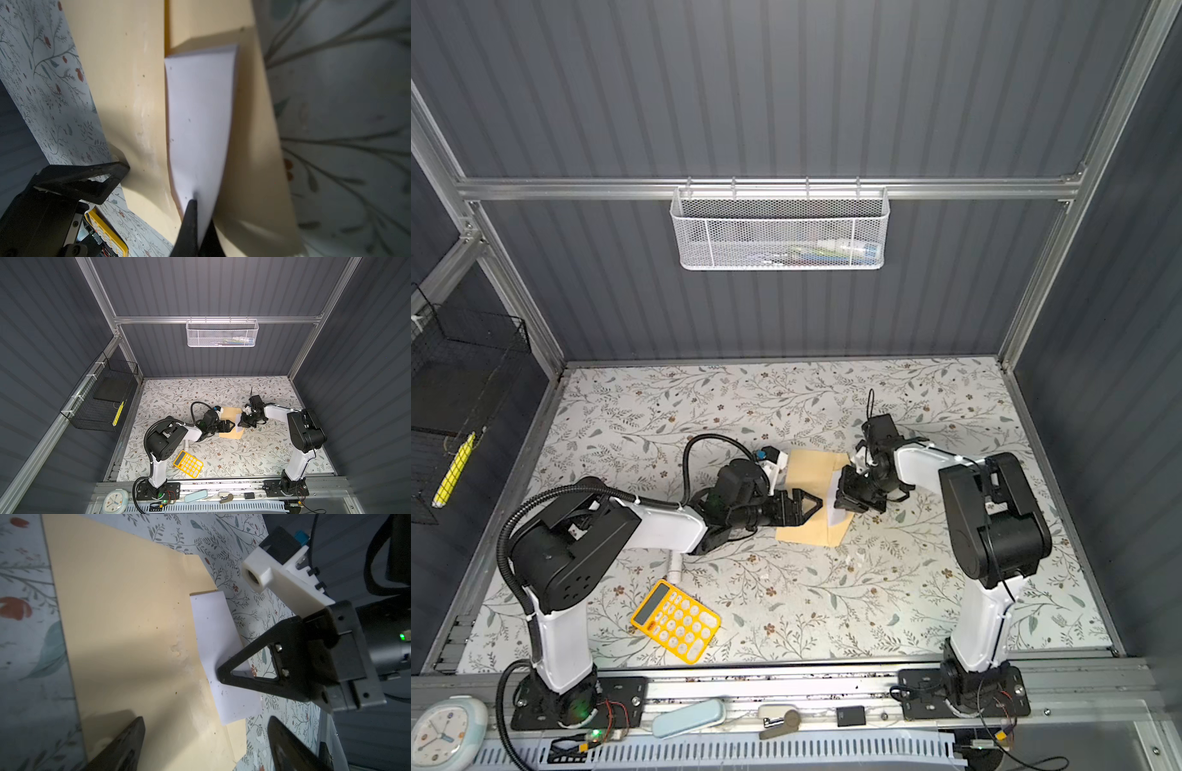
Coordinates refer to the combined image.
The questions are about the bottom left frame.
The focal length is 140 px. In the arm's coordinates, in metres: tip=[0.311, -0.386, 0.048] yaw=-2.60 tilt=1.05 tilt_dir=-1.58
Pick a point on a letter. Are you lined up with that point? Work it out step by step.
Letter: pixel (213, 638)
Going straight down, the gripper lands at: (177, 722)
Offset right in the image: about 0.036 m
Offset up in the image: about 0.075 m
Image right, in the arm's axes = (cos(yaw), sin(yaw)) = (cos(-2.60), sin(-2.60)) = (-0.857, -0.516)
Image up, in the arm's axes = (-sin(yaw), cos(yaw)) = (0.516, -0.857)
Move = offset right * image right + offset up * image up = 0.036 * (-0.857, -0.516) + 0.075 * (0.516, -0.857) = (0.008, -0.083) m
Target = tip + move = (0.311, -0.386) + (0.008, -0.083) = (0.319, -0.469) m
Distance to move = sqrt(0.008^2 + (-0.083)^2) = 0.083 m
Lined up (within 0.02 m)? 0.083 >= 0.02, so no
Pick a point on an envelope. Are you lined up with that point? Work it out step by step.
Envelope: pixel (122, 614)
Going straight down, the gripper lands at: (177, 722)
Offset right in the image: about -0.055 m
Offset up in the image: about 0.070 m
Image right, in the arm's axes = (cos(yaw), sin(yaw)) = (cos(-2.60), sin(-2.60)) = (-0.857, -0.516)
Image up, in the arm's axes = (-sin(yaw), cos(yaw)) = (0.516, -0.857)
Move = offset right * image right + offset up * image up = -0.055 * (-0.857, -0.516) + 0.070 * (0.516, -0.857) = (0.083, -0.032) m
Target = tip + move = (0.311, -0.386) + (0.083, -0.032) = (0.394, -0.418) m
Distance to move = sqrt(0.083^2 + (-0.032)^2) = 0.089 m
Lined up (within 0.02 m)? 0.089 >= 0.02, so no
